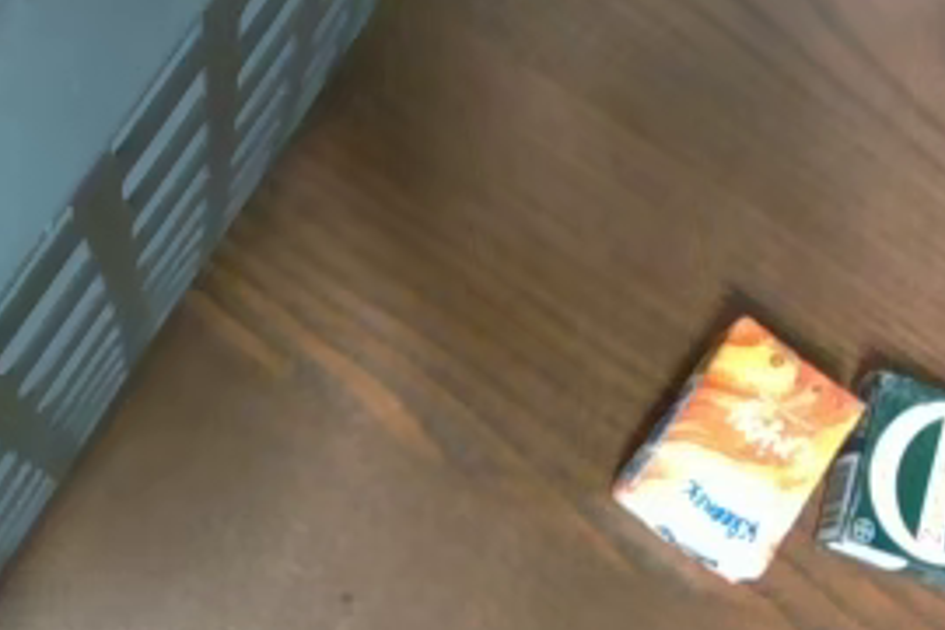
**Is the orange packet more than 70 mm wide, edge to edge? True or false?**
False.

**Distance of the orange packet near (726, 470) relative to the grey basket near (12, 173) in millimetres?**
251 mm.

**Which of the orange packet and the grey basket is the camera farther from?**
The orange packet.

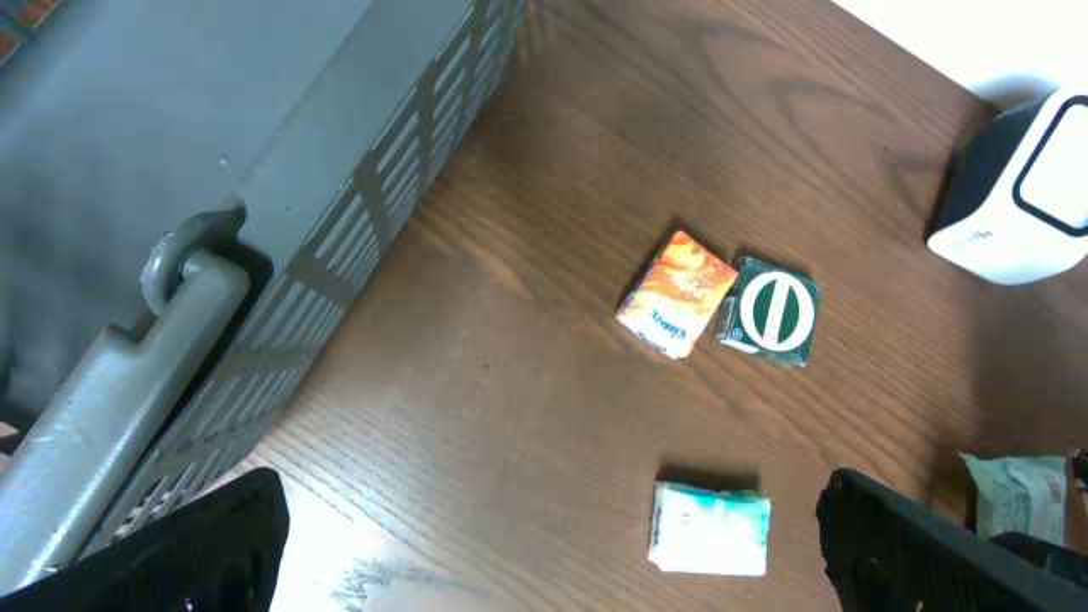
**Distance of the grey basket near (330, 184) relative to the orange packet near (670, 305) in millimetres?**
249 mm.

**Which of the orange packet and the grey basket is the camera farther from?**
The orange packet.

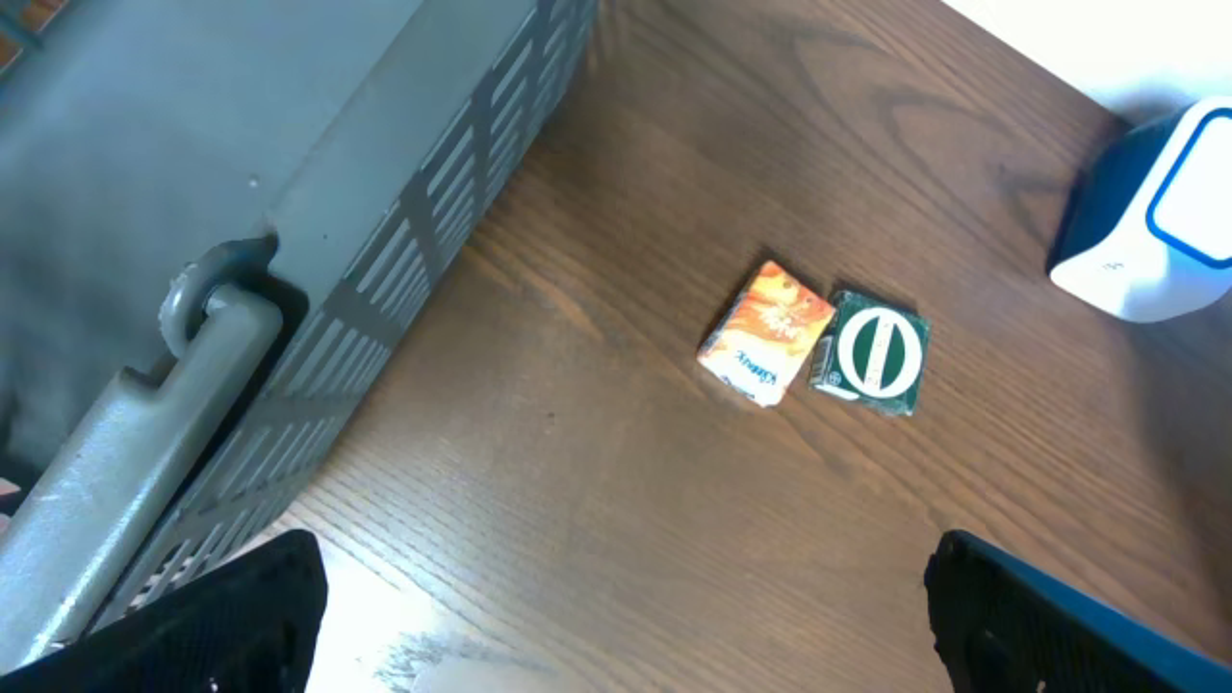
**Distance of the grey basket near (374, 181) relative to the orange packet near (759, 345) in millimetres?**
250 mm.

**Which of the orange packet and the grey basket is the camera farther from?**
The orange packet.

